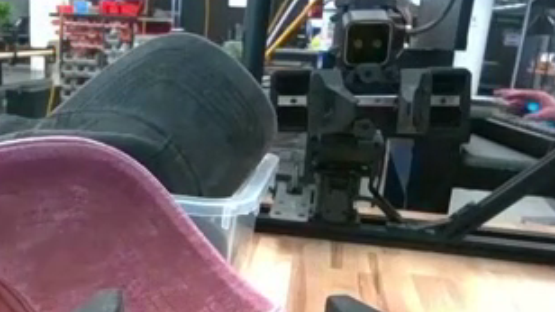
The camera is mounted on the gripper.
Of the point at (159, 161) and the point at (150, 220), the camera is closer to the point at (150, 220).
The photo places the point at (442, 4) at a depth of 1.000 metres.
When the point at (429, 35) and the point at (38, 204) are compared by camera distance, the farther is the point at (429, 35).
